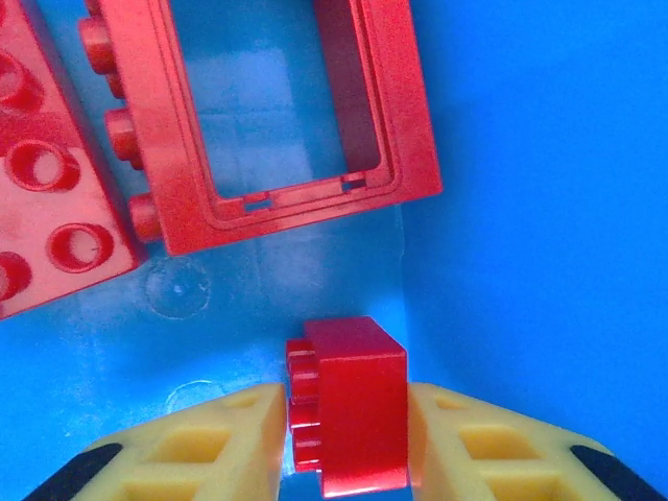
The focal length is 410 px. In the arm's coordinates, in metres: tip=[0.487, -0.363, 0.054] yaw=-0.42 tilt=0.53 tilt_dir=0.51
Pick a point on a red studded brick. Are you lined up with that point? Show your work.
Red studded brick: at (42, 198)
Going straight down, the gripper lands at: (344, 405)
Offset right in the picture ≈ -0.060 m
Offset up in the picture ≈ 0.046 m
Picture right, in the arm's axes = (cos(yaw), sin(yaw)) = (cos(-0.42), sin(-0.42)) = (0.913, -0.408)
Picture up, in the arm's axes = (-sin(yaw), cos(yaw)) = (0.408, 0.913)
Move = offset right · picture right + offset up · picture up = -0.060 · (0.913, -0.408) + 0.046 · (0.408, 0.913) = (-0.036, 0.066) m
Target = tip + move = (0.487, -0.363) + (-0.036, 0.066) = (0.451, -0.297) m
Distance to move = √((-0.036)² + 0.066²) = 0.075 m
Lined up (within 0.02 m)? 0.075 ≥ 0.02, so no
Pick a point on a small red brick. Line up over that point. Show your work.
Small red brick: at (355, 386)
Going straight down, the gripper lands at: (344, 405)
Offset right in the picture ≈ 0.000 m
Offset up in the picture ≈ 0.008 m
Picture right, in the arm's axes = (cos(yaw), sin(yaw)) = (cos(-0.42), sin(-0.42)) = (0.913, -0.408)
Picture up, in the arm's axes = (-sin(yaw), cos(yaw)) = (0.408, 0.913)
Move = offset right · picture right + offset up · picture up = 0.000 · (0.913, -0.408) + 0.008 · (0.408, 0.913) = (0.003, 0.007) m
Target = tip + move = (0.487, -0.363) + (0.003, 0.007) = (0.490, -0.356) m
Distance to move = √(0.003² + 0.007²) = 0.008 m
Already lined up (within 0.02 m)? 0.008 < 0.02, so yes
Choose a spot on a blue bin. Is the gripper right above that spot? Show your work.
Blue bin: at (523, 209)
Going straight down, the gripper lands at: (344, 405)
Offset right in the picture ≈ 0.028 m
Offset up in the picture ≈ 0.043 m
Picture right, in the arm's axes = (cos(yaw), sin(yaw)) = (cos(-0.42), sin(-0.42)) = (0.913, -0.408)
Picture up, in the arm's axes = (-sin(yaw), cos(yaw)) = (0.408, 0.913)
Move = offset right · picture right + offset up · picture up = 0.028 · (0.913, -0.408) + 0.043 · (0.408, 0.913) = (0.043, 0.028) m
Target = tip + move = (0.487, -0.363) + (0.043, 0.028) = (0.530, -0.335) m
Distance to move = √(0.043² + 0.028²) = 0.051 m
Lined up (within 0.02 m)? 0.051 ≥ 0.02, so no
